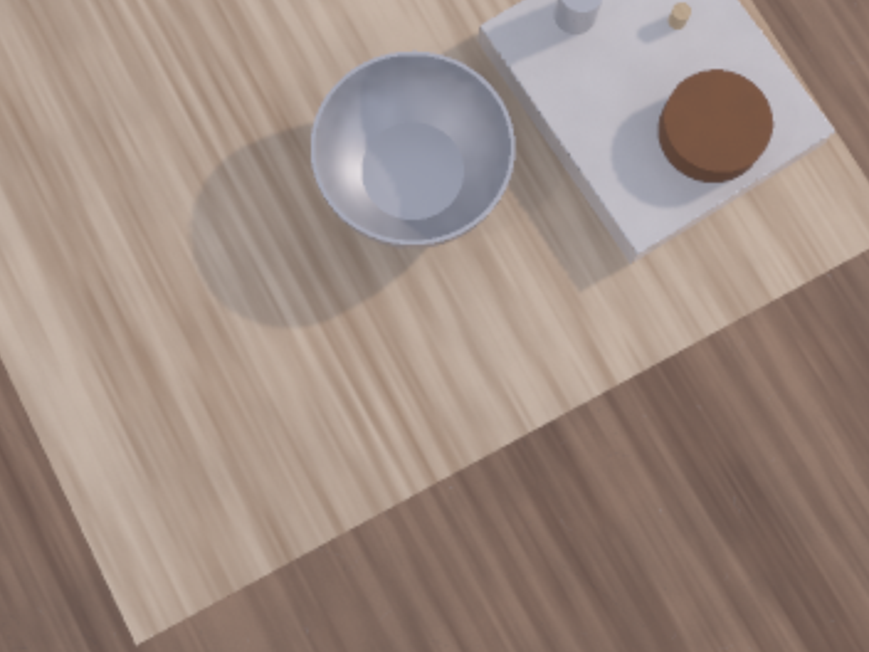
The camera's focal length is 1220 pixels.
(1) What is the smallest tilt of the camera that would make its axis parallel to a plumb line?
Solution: 12°.
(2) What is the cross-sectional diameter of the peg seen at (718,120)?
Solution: 0.046 metres.
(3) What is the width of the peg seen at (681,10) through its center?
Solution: 0.008 metres.
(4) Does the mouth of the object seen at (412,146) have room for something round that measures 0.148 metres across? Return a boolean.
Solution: False
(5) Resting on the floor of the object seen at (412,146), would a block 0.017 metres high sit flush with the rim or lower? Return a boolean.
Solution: True
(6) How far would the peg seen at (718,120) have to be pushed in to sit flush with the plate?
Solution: 0.014 metres.
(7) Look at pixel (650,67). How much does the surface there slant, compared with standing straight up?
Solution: 90°.
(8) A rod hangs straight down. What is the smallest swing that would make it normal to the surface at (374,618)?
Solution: 0°.
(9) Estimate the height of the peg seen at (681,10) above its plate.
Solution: 0.010 metres.
